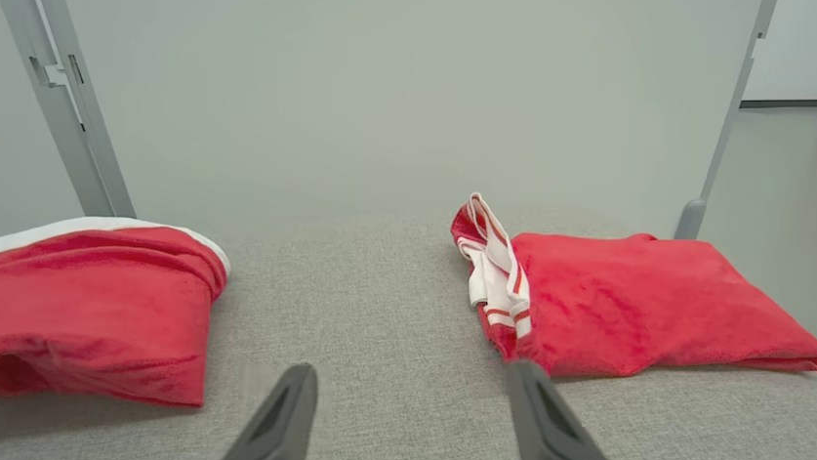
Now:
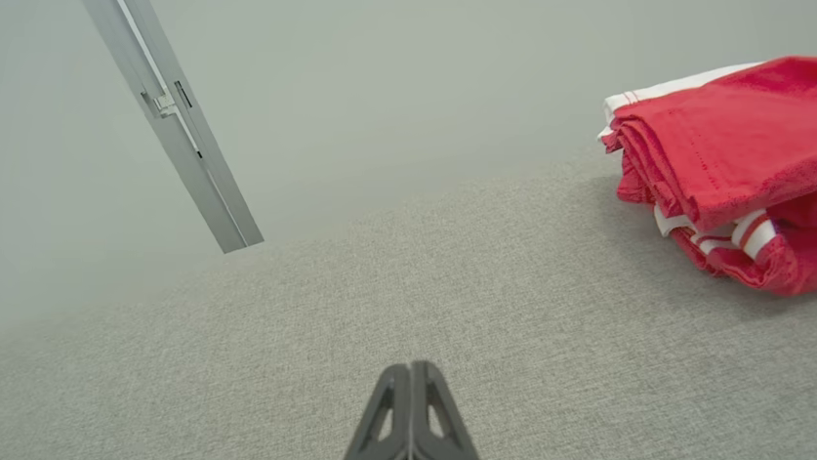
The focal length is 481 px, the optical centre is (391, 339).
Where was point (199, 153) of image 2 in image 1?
[82, 126]
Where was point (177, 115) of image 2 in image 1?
[66, 87]
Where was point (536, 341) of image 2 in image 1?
[333, 384]
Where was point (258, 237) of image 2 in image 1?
hidden
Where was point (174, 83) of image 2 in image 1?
[68, 55]
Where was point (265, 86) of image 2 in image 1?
[166, 81]
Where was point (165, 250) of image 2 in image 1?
[28, 222]
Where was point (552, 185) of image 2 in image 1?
[404, 241]
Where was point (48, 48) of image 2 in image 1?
out of view
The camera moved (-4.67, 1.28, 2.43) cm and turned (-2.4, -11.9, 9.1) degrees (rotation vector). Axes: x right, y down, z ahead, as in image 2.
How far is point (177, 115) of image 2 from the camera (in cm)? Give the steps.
Match in image 1: (66, 87)
Lens distortion: too large to triangulate
Estimated depth ~ 66.9 cm
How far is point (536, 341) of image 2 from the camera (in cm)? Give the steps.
Match in image 1: (333, 384)
Lens distortion: small
Without the rotation = (333, 384) rotated by (2.4, 11.9, -9.1) degrees = (439, 364)
Parallax in x = 439 - 536 = -97 px
Pixels from centre = 439 - 391 = 48 px
Depth = (focal length * move right - pixels from centre * move ahead) / parallax = (481 * (-4.67) - 48 * 2.43) / (-97) = (-2246.27 - 116.64) / (-97) = -2362.91 / (-97) = 24.4 cm
